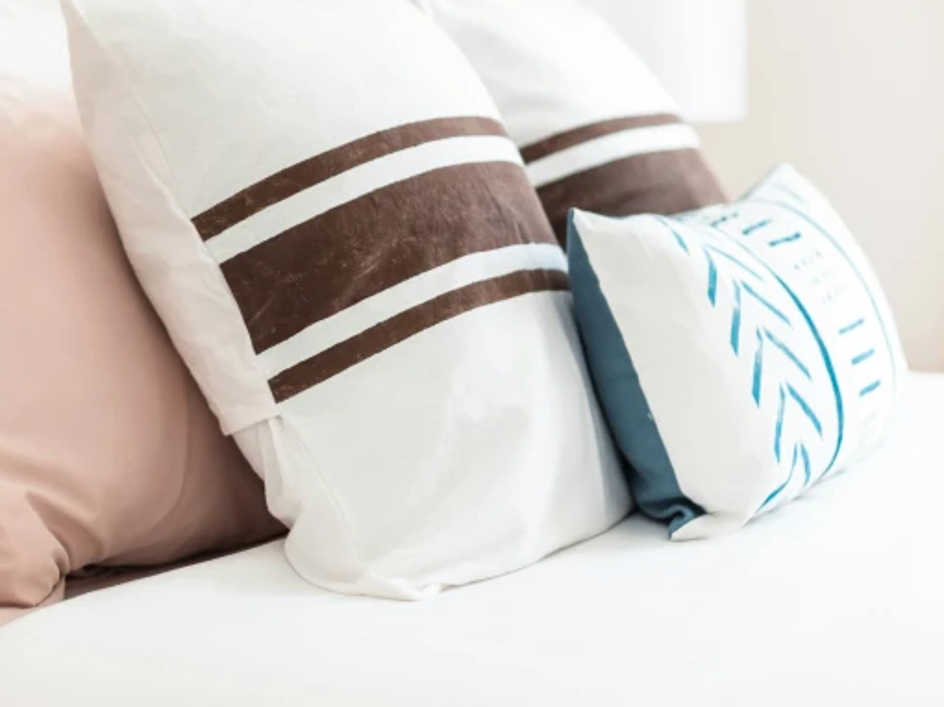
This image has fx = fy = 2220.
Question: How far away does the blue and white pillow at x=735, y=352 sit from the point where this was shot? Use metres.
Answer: 1.796 metres.

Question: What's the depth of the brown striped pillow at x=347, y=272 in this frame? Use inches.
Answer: 68.7 inches.

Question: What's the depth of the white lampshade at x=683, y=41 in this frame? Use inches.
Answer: 127.4 inches.

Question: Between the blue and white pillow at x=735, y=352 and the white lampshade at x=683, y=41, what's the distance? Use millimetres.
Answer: 1505 millimetres.

